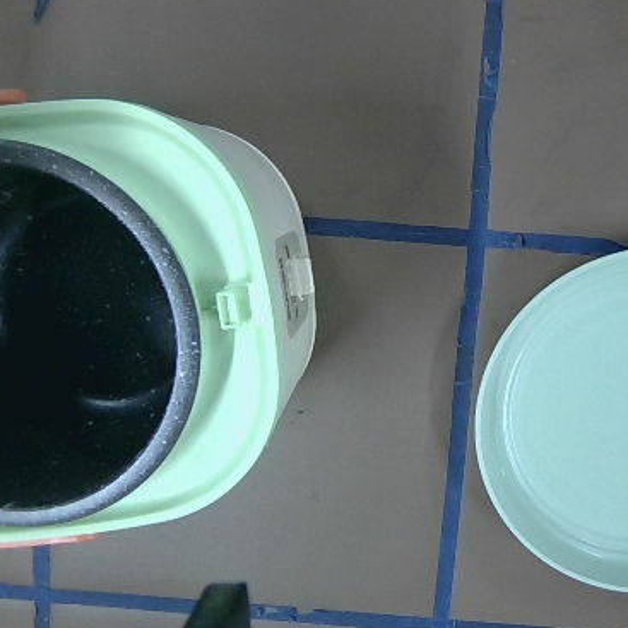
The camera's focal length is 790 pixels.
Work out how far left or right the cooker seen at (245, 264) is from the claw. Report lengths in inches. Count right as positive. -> -3.2
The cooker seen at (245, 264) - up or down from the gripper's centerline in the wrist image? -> up
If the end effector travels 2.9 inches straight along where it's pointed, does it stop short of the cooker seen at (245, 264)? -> yep
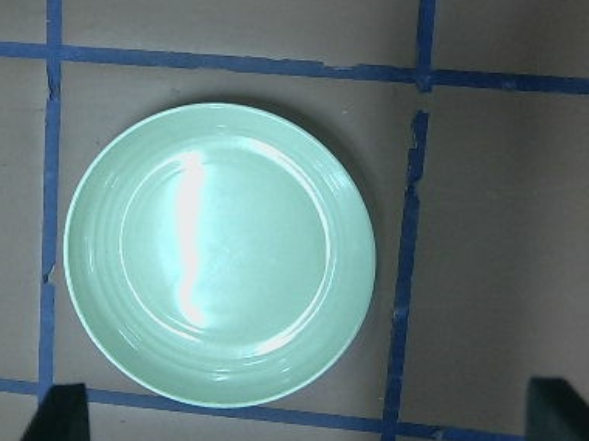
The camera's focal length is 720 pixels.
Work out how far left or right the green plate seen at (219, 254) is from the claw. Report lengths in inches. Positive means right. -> -1.2
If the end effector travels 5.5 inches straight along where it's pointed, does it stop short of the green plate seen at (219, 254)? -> yep
